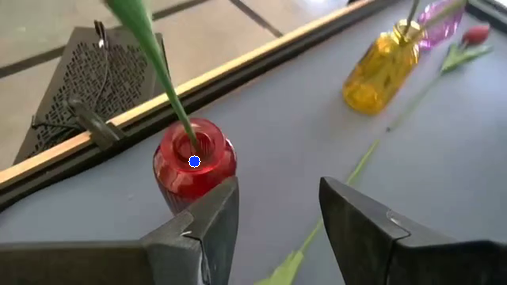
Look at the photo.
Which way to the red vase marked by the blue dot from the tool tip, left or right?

Left

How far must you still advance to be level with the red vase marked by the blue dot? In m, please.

~0.03 metres

